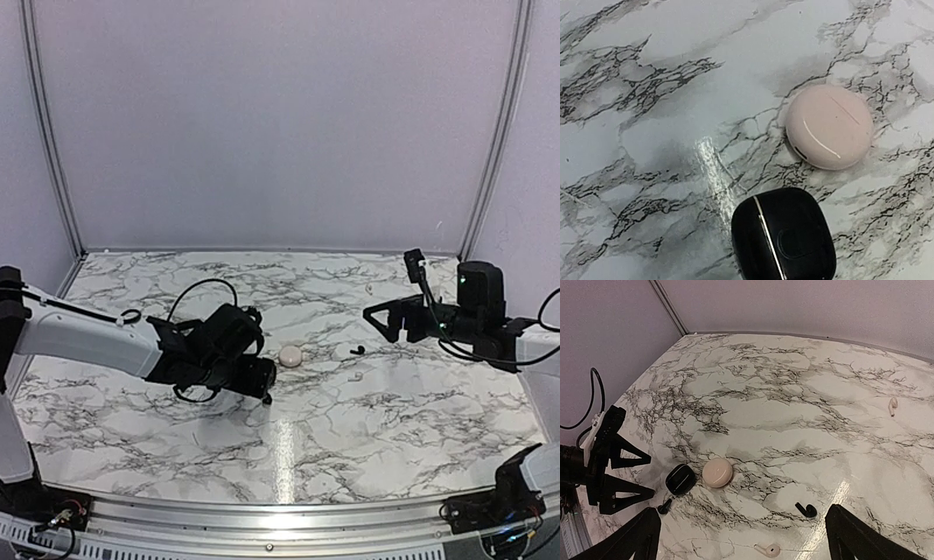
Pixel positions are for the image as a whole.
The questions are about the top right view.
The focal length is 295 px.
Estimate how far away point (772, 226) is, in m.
0.13
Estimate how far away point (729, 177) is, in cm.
15.6
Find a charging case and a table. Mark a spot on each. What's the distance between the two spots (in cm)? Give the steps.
Charging case: pixel (830, 127), depth ≈ 14.8 cm
Table: pixel (616, 94), depth ≈ 16.1 cm
Offset across the image ≈ 12.8 cm
Depth offset = 16.1 - 14.8 = 1.3 cm
Total distance = √(offset across the image² + depth offset²) = √(12.8² + 1.3²) = 12.9 cm
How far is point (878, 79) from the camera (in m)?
0.19
